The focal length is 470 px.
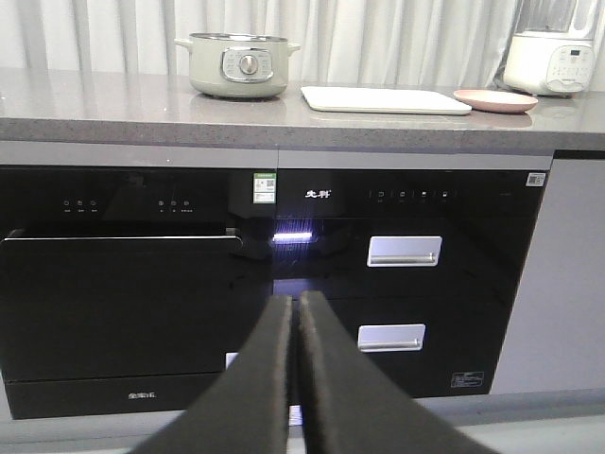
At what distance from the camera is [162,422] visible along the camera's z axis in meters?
1.148

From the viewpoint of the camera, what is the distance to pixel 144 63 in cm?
142.6

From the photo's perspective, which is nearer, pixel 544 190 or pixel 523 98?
pixel 544 190

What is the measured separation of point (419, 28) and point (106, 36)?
95.8cm

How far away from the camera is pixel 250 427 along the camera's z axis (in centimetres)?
6.3

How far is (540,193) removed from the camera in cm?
103.0

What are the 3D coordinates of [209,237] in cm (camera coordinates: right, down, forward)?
(-16.8, 6.5, 94.2)

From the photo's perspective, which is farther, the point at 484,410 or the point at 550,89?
the point at 550,89

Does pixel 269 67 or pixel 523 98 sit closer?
pixel 269 67

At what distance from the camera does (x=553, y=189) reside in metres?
1.024

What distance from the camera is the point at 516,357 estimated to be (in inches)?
47.73

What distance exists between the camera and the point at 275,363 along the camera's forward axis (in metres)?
0.082

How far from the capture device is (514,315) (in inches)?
45.49

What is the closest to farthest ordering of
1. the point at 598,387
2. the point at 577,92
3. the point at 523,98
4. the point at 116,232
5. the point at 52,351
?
the point at 116,232, the point at 52,351, the point at 523,98, the point at 598,387, the point at 577,92

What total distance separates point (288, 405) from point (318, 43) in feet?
4.884

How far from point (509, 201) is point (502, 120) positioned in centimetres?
18.0

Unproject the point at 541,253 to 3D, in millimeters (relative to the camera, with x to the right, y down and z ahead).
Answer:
(577, 111, 1089)

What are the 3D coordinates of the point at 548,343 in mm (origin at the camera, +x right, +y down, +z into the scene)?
(658, 354, 1206)

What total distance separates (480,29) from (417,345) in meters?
1.006

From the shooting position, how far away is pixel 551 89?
4.517 ft

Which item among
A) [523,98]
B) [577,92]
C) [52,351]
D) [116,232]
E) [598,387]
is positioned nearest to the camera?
[116,232]

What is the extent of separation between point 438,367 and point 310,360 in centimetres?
123.0

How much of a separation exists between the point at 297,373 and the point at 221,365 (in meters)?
1.063
